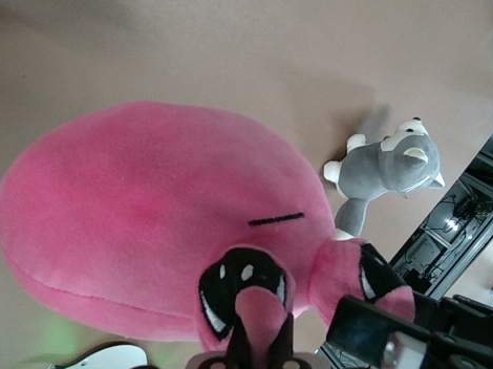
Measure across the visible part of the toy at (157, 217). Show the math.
True span ≈ 16.9 cm
Edges: (24, 151), (335, 307)
Apparent span = sqrt((335 - 24)^2 + (307 - 151)^2) = 348 px
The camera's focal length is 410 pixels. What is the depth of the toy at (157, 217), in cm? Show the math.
Distance = focal length * true span / apparent span = 410 * 16.9 / 348 = 19.9 cm
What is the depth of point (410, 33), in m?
0.711
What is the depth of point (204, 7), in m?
0.480
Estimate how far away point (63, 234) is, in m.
0.187
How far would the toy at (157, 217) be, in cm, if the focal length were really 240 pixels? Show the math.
Distance = focal length * true span / apparent span = 240 * 16.9 / 348 = 11.7 cm
